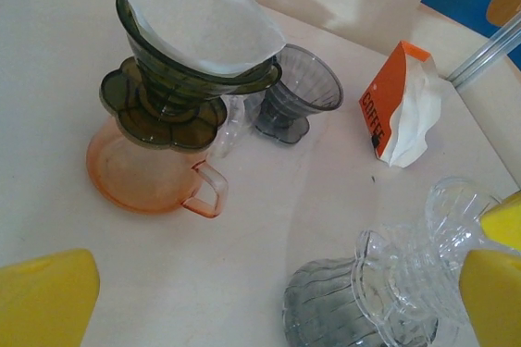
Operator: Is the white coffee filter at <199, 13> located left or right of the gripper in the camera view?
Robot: Left
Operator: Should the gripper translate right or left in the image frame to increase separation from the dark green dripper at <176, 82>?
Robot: Right
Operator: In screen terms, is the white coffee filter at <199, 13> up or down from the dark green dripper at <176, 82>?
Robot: Up
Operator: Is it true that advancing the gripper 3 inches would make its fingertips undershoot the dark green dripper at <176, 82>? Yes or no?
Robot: Yes
